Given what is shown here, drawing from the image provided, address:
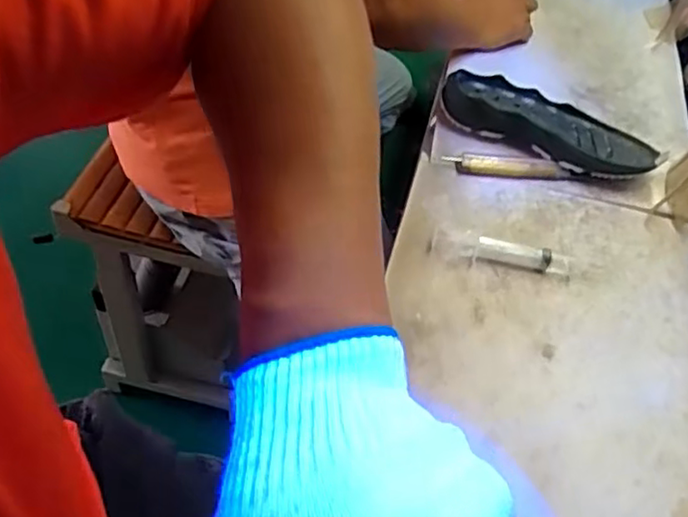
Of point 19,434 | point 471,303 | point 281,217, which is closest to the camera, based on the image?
point 281,217

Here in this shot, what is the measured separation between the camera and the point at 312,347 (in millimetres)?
251

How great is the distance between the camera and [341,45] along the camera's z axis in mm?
282

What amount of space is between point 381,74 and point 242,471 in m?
1.05

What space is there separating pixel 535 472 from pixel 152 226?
631mm

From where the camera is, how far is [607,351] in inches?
22.91

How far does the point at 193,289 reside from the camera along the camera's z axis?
1.21 meters

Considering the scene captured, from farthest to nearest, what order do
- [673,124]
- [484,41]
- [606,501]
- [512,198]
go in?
1. [484,41]
2. [673,124]
3. [512,198]
4. [606,501]

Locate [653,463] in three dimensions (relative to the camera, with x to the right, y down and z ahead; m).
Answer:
(0.244, 0.161, 0.513)

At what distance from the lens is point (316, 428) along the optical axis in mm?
234

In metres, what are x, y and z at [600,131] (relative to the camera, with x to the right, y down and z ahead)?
(0.300, -0.148, 0.769)

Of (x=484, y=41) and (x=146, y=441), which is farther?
(x=484, y=41)

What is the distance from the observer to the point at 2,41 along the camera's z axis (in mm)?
237

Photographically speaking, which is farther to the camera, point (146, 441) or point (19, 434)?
point (146, 441)

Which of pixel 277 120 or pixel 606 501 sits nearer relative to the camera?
pixel 277 120

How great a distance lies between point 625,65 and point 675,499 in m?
0.60

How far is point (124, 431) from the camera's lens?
0.63 meters

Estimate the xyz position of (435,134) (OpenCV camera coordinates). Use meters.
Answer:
(0.104, -0.141, 0.753)

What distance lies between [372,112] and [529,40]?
0.71 meters

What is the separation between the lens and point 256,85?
27.4 centimetres

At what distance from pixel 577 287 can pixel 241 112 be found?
0.45 metres

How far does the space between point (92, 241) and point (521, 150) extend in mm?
610

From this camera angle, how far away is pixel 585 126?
0.77 m
